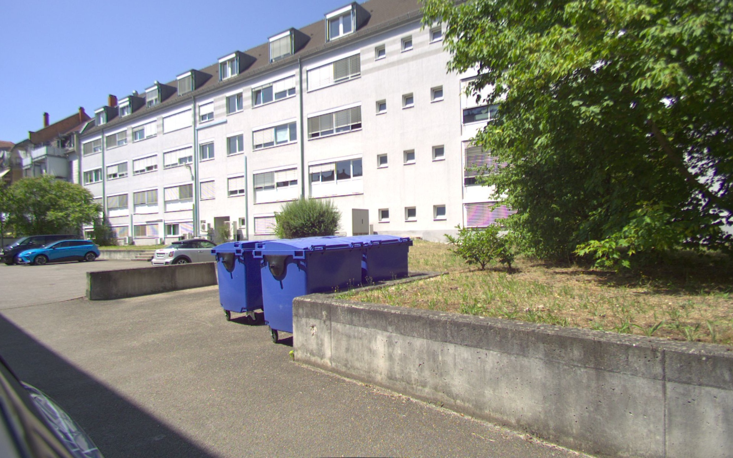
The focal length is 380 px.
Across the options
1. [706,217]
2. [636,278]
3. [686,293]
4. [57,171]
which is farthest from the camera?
[57,171]

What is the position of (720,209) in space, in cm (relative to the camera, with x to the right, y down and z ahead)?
(485, -24, 513)

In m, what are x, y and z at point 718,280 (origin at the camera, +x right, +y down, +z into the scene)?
(4.36, 0.62, 4.65)

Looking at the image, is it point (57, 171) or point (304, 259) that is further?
point (57, 171)

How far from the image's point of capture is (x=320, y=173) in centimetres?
2434

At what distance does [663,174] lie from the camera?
5111mm

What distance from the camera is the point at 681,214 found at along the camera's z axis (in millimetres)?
4577

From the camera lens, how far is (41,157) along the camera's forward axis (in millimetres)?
43236

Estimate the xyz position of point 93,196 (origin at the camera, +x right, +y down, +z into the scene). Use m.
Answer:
(-28.99, -3.26, 41.26)

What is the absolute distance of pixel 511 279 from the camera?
5210 millimetres

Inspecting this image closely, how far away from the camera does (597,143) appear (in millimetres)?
5512

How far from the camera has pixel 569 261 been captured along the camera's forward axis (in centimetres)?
760

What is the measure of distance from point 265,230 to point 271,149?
5.52m

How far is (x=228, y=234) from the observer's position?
23.5 meters

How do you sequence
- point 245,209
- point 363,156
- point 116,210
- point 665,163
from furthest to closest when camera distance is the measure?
1. point 116,210
2. point 245,209
3. point 363,156
4. point 665,163

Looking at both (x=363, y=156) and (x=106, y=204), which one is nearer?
(x=363, y=156)

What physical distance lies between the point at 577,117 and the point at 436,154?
52.8 feet

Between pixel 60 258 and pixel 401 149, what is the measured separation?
74.8 feet

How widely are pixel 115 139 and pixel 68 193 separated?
6.76 m

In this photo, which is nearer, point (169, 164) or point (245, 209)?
point (245, 209)

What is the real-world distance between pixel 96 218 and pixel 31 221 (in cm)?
693

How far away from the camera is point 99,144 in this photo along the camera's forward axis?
40772mm

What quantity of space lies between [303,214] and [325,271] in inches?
565
